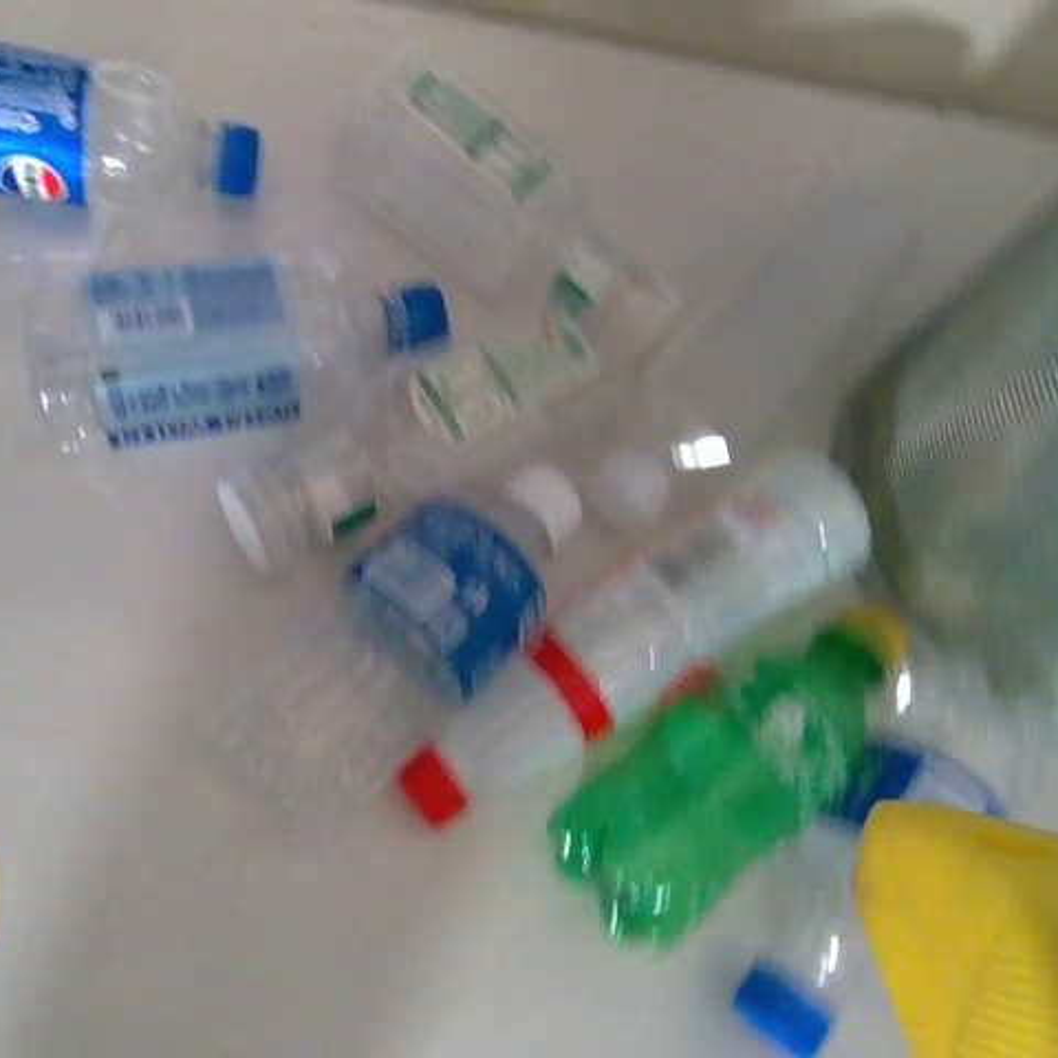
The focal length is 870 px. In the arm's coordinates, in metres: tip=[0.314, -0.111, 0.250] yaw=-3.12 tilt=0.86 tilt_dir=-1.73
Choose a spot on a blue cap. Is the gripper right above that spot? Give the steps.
Blue cap: at (239, 159)
Spot straight below the gripper: (290, 875)
Gap right in the picture ≈ -0.038 m
Gap up in the picture ≈ 0.290 m
Picture right, in the arm's axes = (cos(yaw), sin(yaw)) = (cos(-3.12), sin(-3.12)) = (-1.000, -0.022)
Picture up, in the arm's axes = (-sin(yaw), cos(yaw)) = (0.022, -1.000)
Move = gap right × picture right + gap up × picture up = -0.038 × (-1.000, -0.022) + 0.290 × (0.022, -1.000) = (0.044, -0.289) m
Target = tip + move = (0.314, -0.111) + (0.044, -0.289) = (0.358, -0.400) m
Length of the move = √(0.044² + (-0.289)²) = 0.292 m
Lined up (within 0.02 m)? 0.292 ≥ 0.02, so no
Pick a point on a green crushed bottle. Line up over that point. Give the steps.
Green crushed bottle: at (715, 796)
Spot straight below the gripper: (290, 875)
Gap right in the picture ≈ 0.137 m
Gap up in the picture ≈ 0.023 m
Picture right, in the arm's axes = (cos(yaw), sin(yaw)) = (cos(-3.12), sin(-3.12)) = (-1.000, -0.022)
Picture up, in the arm's axes = (-sin(yaw), cos(yaw)) = (0.022, -1.000)
Move = gap right × picture right + gap up × picture up = 0.137 × (-1.000, -0.022) + 0.023 × (0.022, -1.000) = (-0.136, -0.026) m
Target = tip + move = (0.314, -0.111) + (-0.136, -0.026) = (0.178, -0.137) m
Length of the move = √((-0.136)² + (-0.026)²) = 0.138 m
Lined up to begin with (within 0.02 m)? 0.138 ≥ 0.02, so no
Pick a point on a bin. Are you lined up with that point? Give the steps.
Bin: at (1001, 510)
Spot straight below the gripper: (290, 875)
Gap right in the picture ≈ 0.246 m
Gap up in the picture ≈ 0.121 m
Picture right, in the arm's axes = (cos(yaw), sin(yaw)) = (cos(-3.12), sin(-3.12)) = (-1.000, -0.022)
Picture up, in the arm's axes = (-sin(yaw), cos(yaw)) = (0.022, -1.000)
Move = gap right × picture right + gap up × picture up = 0.246 × (-1.000, -0.022) + 0.121 × (0.022, -1.000) = (-0.243, -0.126) m
Target = tip + move = (0.314, -0.111) + (-0.243, -0.126) = (0.071, -0.237) m
Length of the move = √((-0.243)² + (-0.126)²) = 0.274 m
Lined up (within 0.02 m)? 0.274 ≥ 0.02, so no
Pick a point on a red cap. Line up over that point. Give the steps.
Red cap: at (435, 787)
Spot straight below the gripper: (290, 875)
Gap right in the picture ≈ 0.047 m
Gap up in the picture ≈ 0.028 m
Picture right, in the arm's axes = (cos(yaw), sin(yaw)) = (cos(-3.12), sin(-3.12)) = (-1.000, -0.022)
Picture up, in the arm's axes = (-sin(yaw), cos(yaw)) = (0.022, -1.000)
Move = gap right × picture right + gap up × picture up = 0.047 × (-1.000, -0.022) + 0.028 × (0.022, -1.000) = (-0.046, -0.029) m
Target = tip + move = (0.314, -0.111) + (-0.046, -0.029) = (0.268, -0.140) m
Length of the move = √((-0.046)² + (-0.029)²) = 0.054 m
Lined up to begin with (within 0.02 m)? 0.054 ≥ 0.02, so no
